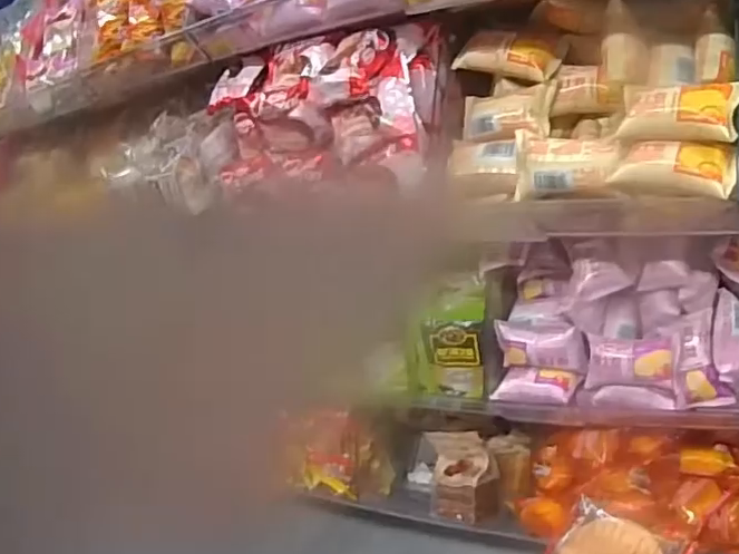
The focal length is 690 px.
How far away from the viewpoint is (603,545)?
448mm

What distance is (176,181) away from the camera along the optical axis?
0.875 m

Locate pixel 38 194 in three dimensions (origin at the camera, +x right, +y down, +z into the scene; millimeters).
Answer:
(-627, -127, 1157)

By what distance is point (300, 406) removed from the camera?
1113mm

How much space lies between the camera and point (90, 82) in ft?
3.109

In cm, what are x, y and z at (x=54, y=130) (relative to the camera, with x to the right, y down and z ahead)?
(-68.5, -26.9, 131.4)

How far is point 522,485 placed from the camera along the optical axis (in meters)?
0.899

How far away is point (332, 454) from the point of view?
108.3 centimetres

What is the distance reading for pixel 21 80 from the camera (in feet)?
3.532

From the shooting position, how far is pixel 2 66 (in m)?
1.165

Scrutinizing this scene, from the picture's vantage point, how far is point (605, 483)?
2.493ft
